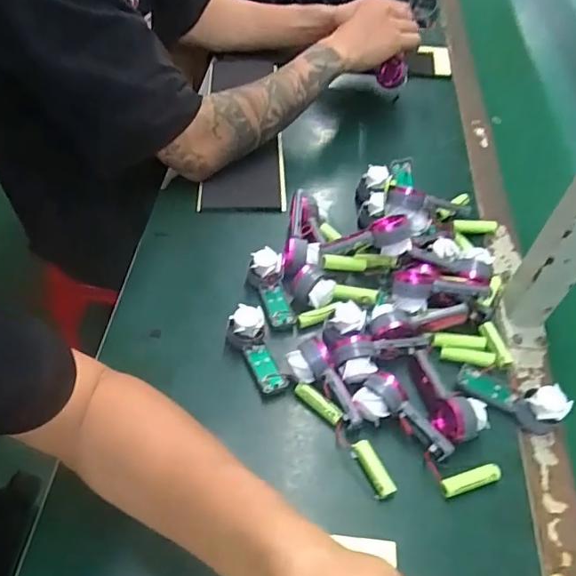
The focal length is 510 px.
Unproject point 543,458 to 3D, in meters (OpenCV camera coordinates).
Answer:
(0.223, 0.150, 0.448)

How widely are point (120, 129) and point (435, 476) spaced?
517 millimetres

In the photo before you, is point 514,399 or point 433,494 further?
point 514,399

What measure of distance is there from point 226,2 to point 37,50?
0.465 metres

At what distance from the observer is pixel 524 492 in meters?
0.422

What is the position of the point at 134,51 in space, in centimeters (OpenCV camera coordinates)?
(-16.2, -24.6, 56.3)

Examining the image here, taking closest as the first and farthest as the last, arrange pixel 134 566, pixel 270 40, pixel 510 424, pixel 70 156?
pixel 134 566
pixel 510 424
pixel 70 156
pixel 270 40

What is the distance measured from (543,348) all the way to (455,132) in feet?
1.234

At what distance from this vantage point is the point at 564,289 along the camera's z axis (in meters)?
0.508

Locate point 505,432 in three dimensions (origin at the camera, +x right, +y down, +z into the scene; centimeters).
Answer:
(19.4, 13.0, 45.9)

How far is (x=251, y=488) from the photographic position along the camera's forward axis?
0.822ft

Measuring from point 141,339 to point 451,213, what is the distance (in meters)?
0.390

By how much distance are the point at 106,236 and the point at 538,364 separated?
0.686 meters

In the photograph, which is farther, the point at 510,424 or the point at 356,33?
the point at 356,33

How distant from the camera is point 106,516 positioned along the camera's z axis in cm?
35.6

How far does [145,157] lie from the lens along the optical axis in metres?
0.661

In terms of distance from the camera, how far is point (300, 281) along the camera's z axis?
1.752 ft

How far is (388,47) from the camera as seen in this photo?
0.752 meters

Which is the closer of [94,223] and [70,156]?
[70,156]

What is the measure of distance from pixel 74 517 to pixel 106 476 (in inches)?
2.05

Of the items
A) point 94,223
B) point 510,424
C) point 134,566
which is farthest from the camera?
point 94,223

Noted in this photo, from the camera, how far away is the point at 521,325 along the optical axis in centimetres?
54.1

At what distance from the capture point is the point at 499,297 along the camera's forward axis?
0.574 m
